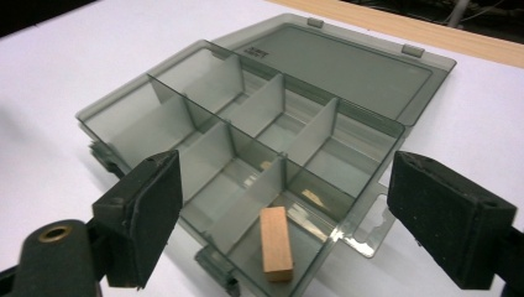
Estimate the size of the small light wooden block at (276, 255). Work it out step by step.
True size ~ 3.9 cm
Edges: (272, 208), (279, 281)
Apparent size = sqrt((279 - 272)**2 + (281 - 208)**2) = 73 px
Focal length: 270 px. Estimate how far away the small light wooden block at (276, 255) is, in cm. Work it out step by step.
Depth = focal length * true size / apparent size = 270 * 3.9 / 73 = 14.4 cm
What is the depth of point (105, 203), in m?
0.062
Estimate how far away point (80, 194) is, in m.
0.203
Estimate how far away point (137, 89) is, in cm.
22.3
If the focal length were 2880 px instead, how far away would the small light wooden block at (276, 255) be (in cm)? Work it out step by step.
Depth = focal length * true size / apparent size = 2880 * 3.9 / 73 = 153.9 cm
